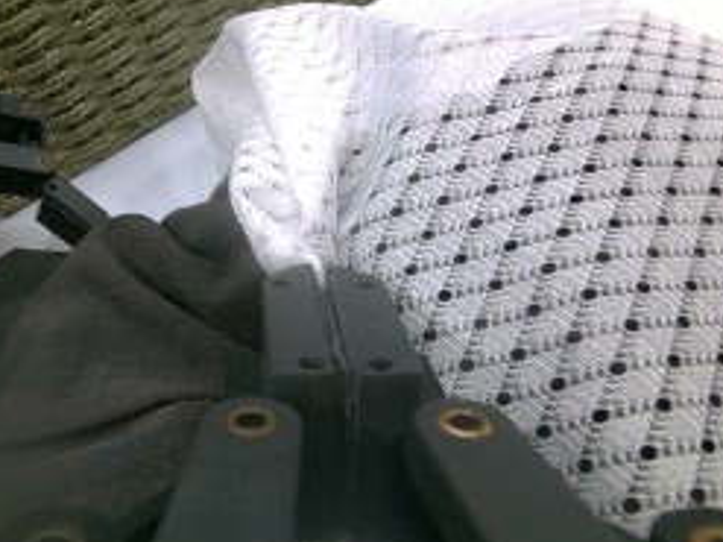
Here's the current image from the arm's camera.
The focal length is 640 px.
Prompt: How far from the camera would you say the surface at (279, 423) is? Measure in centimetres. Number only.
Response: 7.1

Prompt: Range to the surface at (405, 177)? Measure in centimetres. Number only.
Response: 17.1

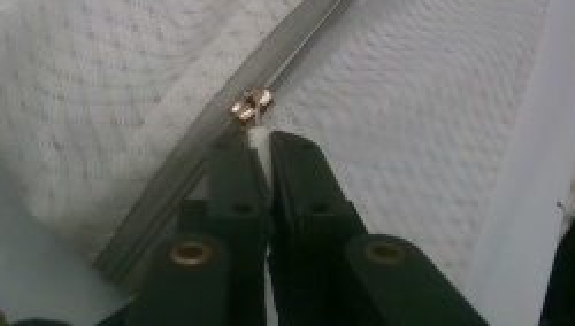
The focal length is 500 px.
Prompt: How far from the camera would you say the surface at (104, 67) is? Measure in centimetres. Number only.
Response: 10.2

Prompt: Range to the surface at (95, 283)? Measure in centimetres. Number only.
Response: 10.8

